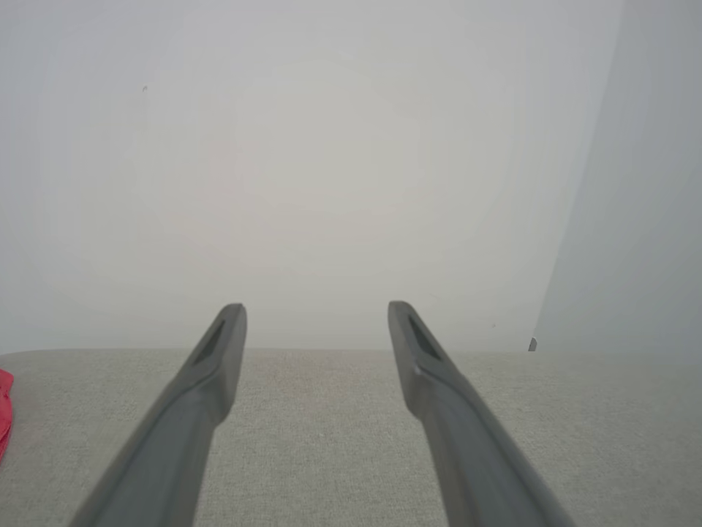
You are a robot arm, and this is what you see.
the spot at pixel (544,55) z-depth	63.8 centimetres
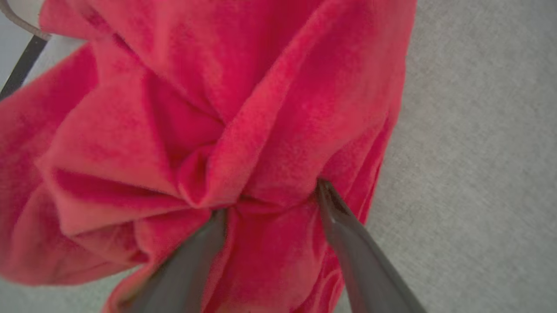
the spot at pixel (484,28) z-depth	11.3 centimetres
